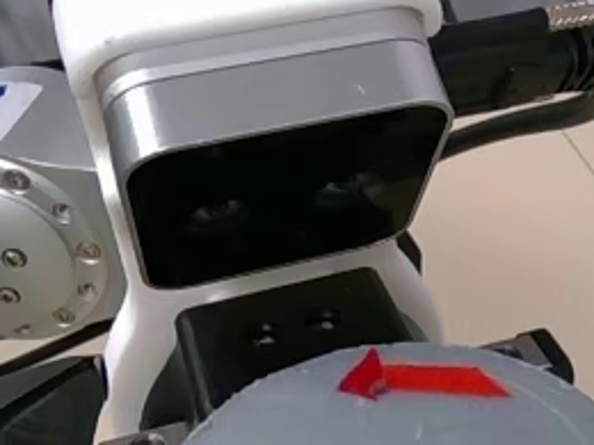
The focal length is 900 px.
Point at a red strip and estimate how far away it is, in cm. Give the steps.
Location: (371, 377)
Edges: (348, 374), (485, 374)
Span in the image = 485 - 348 = 137 px
Actual span ≈ 1.4 cm
Depth = focal length · actual span / span in the image = 900 · 1.4 / 137 = 9.2 cm
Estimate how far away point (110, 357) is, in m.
0.15
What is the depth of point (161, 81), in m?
0.10
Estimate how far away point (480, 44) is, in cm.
13.9
